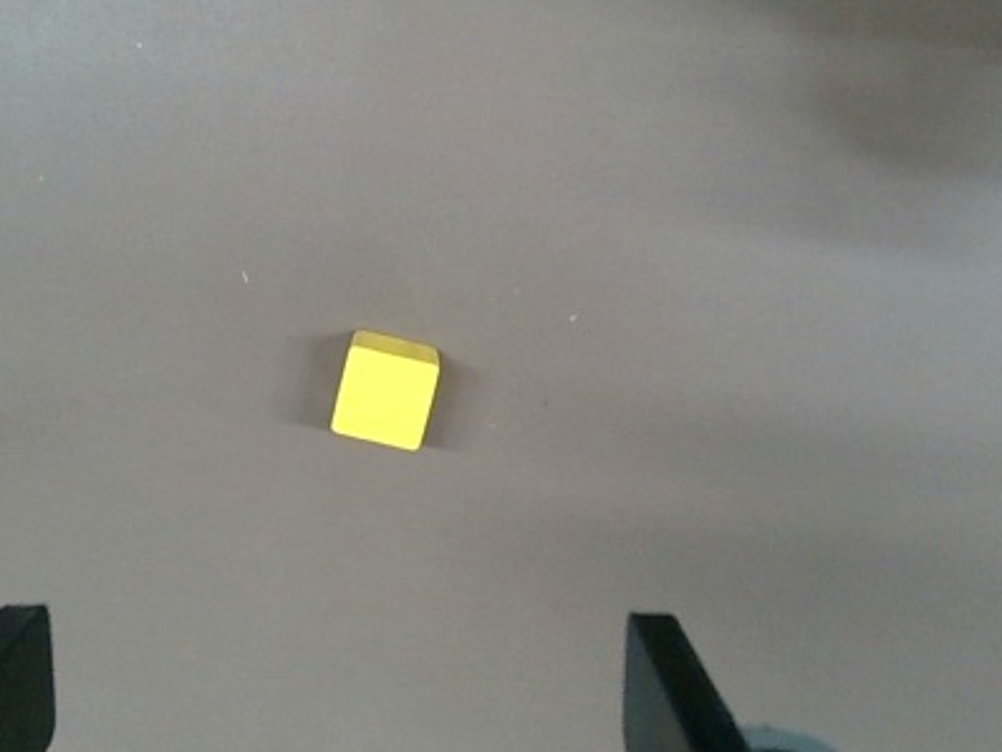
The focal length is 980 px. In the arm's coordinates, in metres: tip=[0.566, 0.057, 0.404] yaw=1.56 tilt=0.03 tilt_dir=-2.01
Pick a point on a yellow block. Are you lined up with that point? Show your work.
Yellow block: at (387, 389)
Going straight down, the gripper lands at: (404, 310)
Offset right in the picture ~ -0.009 m
Offset up in the picture ~ -0.038 m
Picture right, in the arm's axes = (cos(yaw), sin(yaw)) = (cos(1.56), sin(1.56)) = (0.011, 1.000)
Picture up, in the arm's axes = (-sin(yaw), cos(yaw)) = (-1.000, 0.011)
Move = offset right * picture right + offset up * picture up = -0.009 * (0.011, 1.000) + (-0.038) * (-1.000, 0.011) = (0.038, -0.009) m
New position = tip + move = (0.566, 0.057) + (0.038, -0.009) = (0.604, 0.048) m
Distance to move = sqrt(0.038**2 + (-0.009)**2) = 0.039 m
Lined up (within 0.02 m)? 0.039 >= 0.02, so no
